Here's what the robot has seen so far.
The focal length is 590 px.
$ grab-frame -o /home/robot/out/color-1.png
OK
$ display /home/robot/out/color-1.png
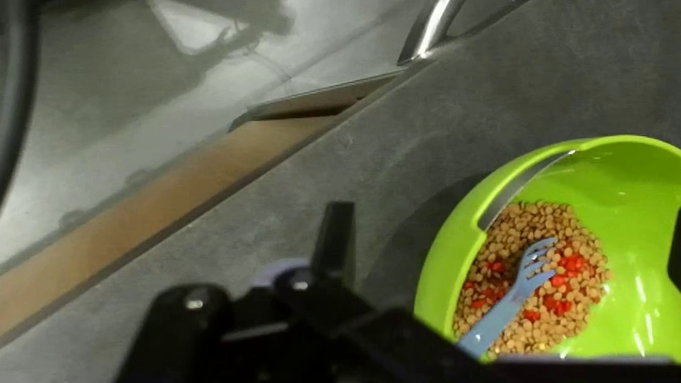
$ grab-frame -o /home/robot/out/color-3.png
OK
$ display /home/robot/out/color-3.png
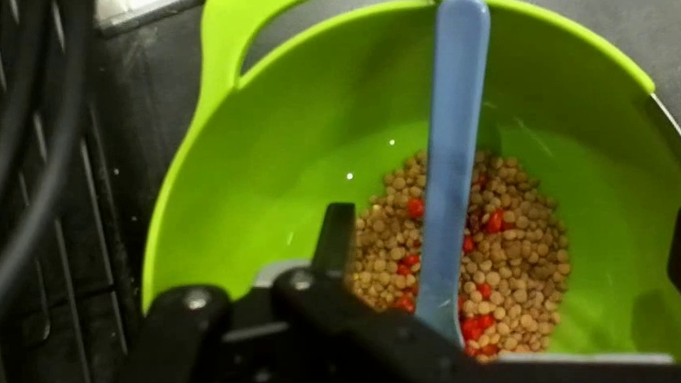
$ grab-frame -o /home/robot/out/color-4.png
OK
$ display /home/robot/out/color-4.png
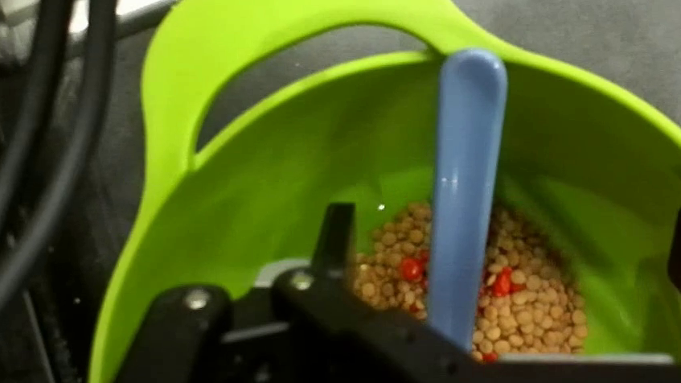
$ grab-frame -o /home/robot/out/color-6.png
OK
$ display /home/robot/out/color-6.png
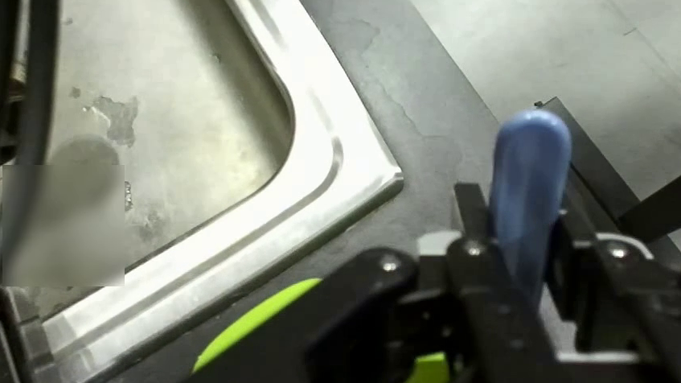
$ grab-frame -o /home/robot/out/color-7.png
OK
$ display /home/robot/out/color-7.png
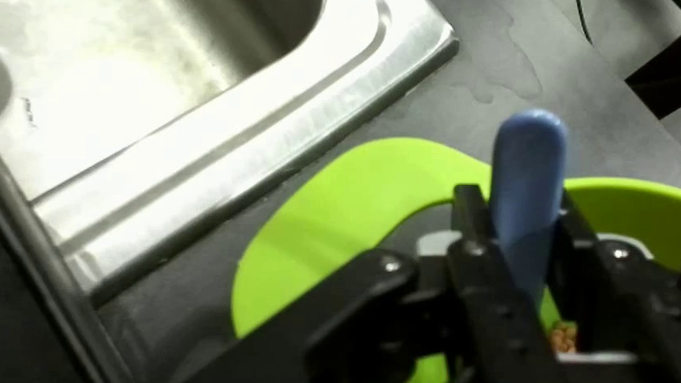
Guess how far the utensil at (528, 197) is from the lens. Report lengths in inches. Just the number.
5.7
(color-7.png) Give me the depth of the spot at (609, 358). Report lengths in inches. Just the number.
3.7
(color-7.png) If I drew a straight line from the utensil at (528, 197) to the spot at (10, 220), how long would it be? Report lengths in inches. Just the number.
5.9
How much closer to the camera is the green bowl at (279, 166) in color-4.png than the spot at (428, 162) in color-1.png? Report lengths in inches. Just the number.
5.3
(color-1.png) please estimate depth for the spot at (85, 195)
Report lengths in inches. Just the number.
42.3
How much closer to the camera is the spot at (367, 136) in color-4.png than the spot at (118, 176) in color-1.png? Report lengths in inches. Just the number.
34.8
